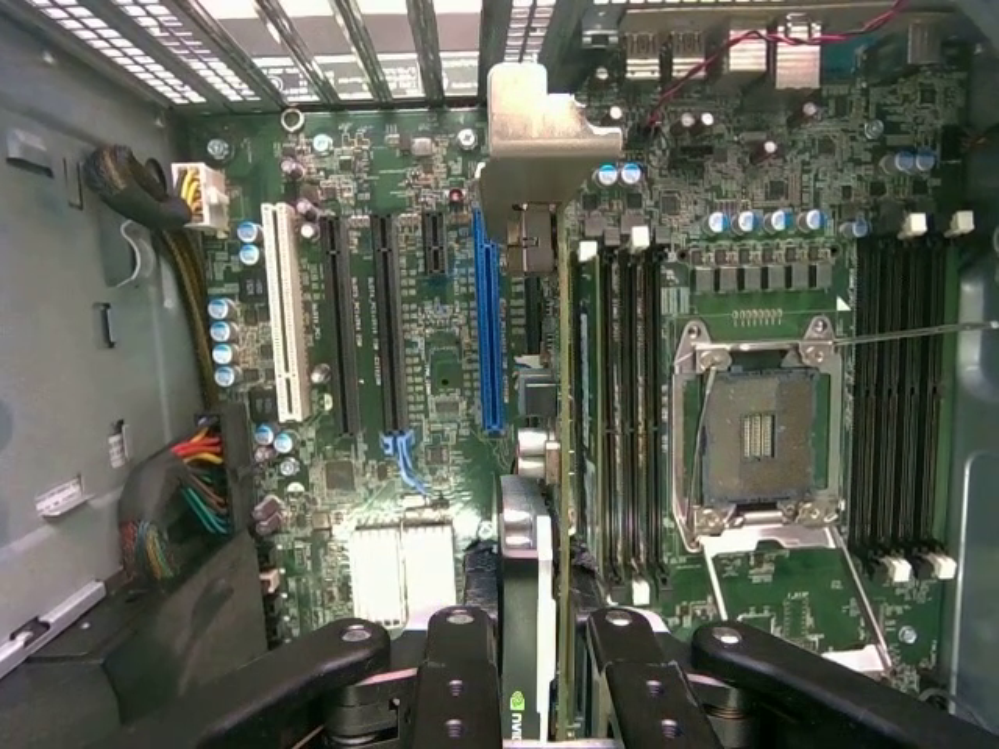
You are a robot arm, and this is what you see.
Give your best guess for how wide the bare CPU socket seen at [757, 423] is.

Something like 5.0 cm.

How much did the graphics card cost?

The photo can't show what the card cost, so I can't tell.

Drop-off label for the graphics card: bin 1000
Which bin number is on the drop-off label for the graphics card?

Bin 1000

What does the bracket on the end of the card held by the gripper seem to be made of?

Shiny metal

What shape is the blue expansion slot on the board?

It is a long, narrow, straight bar.

